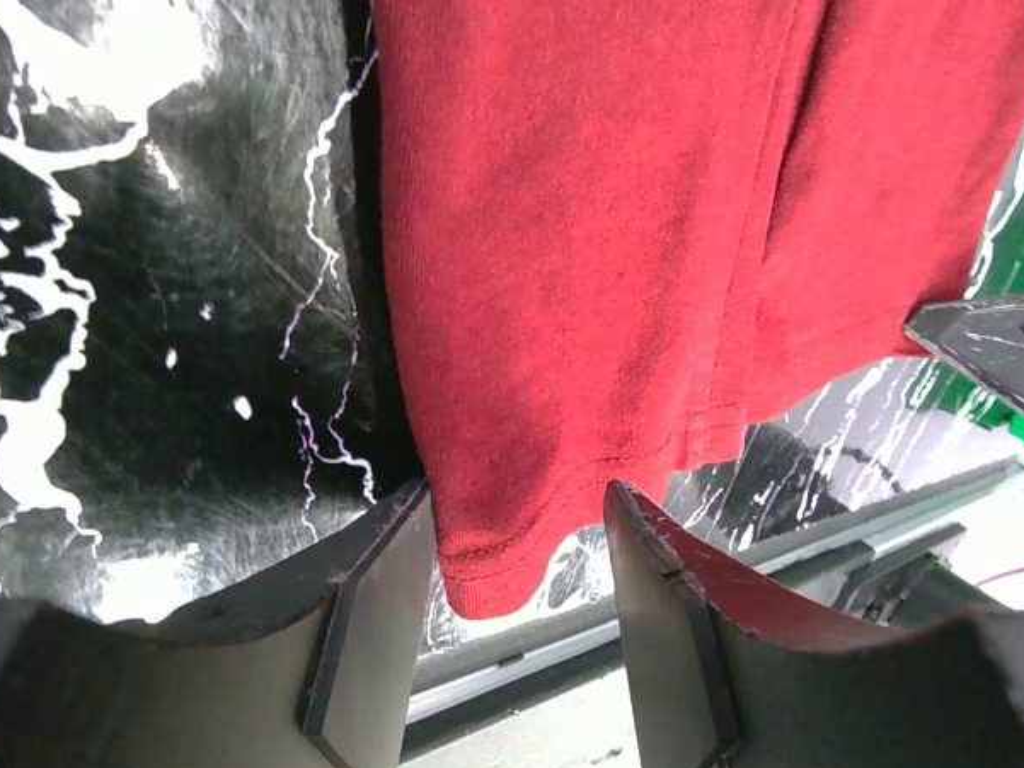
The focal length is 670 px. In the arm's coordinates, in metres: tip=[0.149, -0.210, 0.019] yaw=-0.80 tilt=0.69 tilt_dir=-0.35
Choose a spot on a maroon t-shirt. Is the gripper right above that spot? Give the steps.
Maroon t-shirt: pixel (670, 213)
Where the gripper would land: (508, 494)
Gap right in the picture ≈ 0.047 m
Gap up in the picture ≈ 0.055 m
Picture right, in the arm's axes = (cos(yaw), sin(yaw)) = (cos(-0.80), sin(-0.80)) = (0.697, -0.717)
Picture up, in the arm's axes = (-sin(yaw), cos(yaw)) = (0.717, 0.697)
Move = gap right × picture right + gap up × picture up = 0.047 × (0.697, -0.717) + 0.055 × (0.717, 0.697) = (0.072, 0.005) m
Goal = tip + move = (0.149, -0.210) + (0.072, 0.005) = (0.221, -0.205) m
Length of the move = √(0.072² + 0.005²) = 0.072 m
Lined up (within 0.02 m)? 0.072 ≥ 0.02, so no
